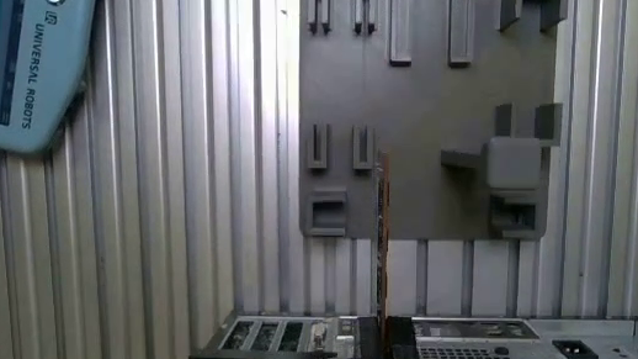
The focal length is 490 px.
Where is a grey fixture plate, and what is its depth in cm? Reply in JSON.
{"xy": [414, 61], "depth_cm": 39.0}
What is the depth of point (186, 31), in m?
0.399
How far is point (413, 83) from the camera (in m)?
0.392
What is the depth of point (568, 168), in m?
0.407
